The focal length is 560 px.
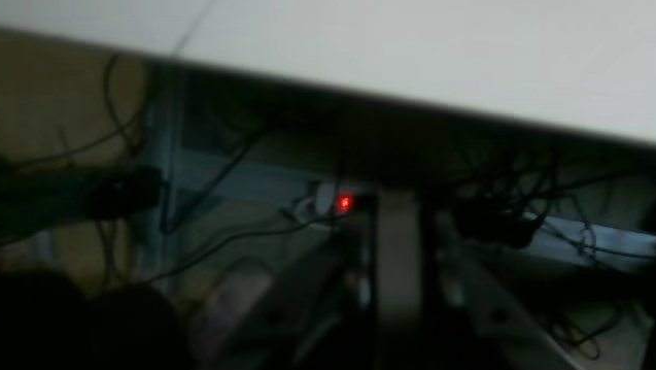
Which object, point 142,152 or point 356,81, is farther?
point 142,152

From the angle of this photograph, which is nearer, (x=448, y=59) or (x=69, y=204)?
(x=448, y=59)

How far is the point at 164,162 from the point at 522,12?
836mm

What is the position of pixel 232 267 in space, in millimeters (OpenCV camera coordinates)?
(-145, 129, 876)

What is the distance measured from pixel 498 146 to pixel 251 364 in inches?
28.93

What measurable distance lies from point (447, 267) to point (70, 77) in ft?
3.139

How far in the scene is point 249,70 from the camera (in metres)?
0.112

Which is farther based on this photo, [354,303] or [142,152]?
[142,152]

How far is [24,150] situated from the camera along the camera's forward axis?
0.967 meters

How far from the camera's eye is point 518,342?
0.245 feet

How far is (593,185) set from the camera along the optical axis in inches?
28.95

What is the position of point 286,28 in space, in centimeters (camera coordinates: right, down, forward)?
(-0.7, -2.8, 11.0)

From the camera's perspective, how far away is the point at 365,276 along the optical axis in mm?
98

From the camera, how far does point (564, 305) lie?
2.485ft

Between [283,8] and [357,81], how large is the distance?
1.9cm

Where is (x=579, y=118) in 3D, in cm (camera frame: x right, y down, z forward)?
(4.5, -1.2, 9.8)

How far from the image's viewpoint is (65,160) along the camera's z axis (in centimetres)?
94.9

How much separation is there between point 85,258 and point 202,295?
19.9 cm

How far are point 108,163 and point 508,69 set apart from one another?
90.3 centimetres

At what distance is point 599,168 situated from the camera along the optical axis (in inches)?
28.84

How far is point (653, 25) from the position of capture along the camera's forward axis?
0.310 ft
